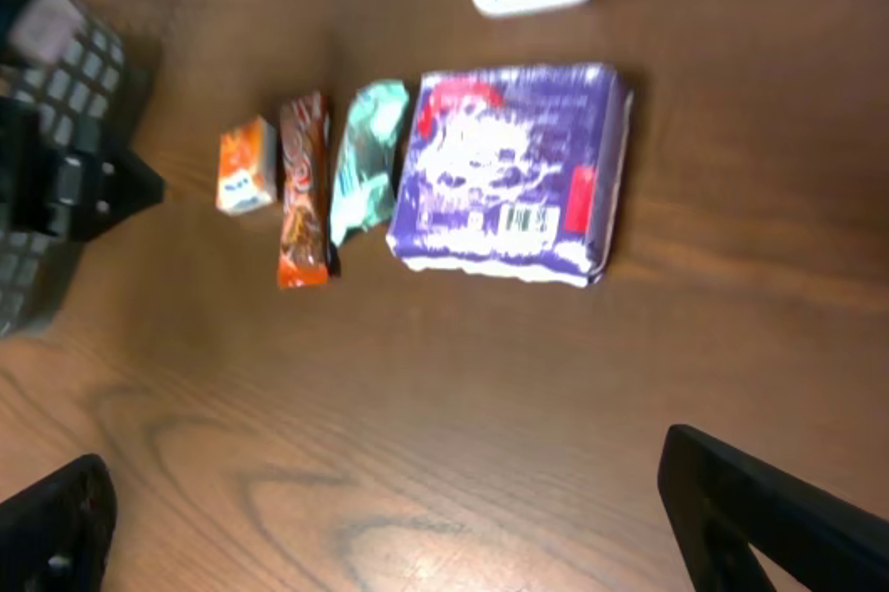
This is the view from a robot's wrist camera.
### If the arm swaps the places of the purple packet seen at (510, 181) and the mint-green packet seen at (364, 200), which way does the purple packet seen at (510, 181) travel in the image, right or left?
Left

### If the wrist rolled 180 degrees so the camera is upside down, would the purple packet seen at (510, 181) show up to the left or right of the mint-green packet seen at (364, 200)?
Left

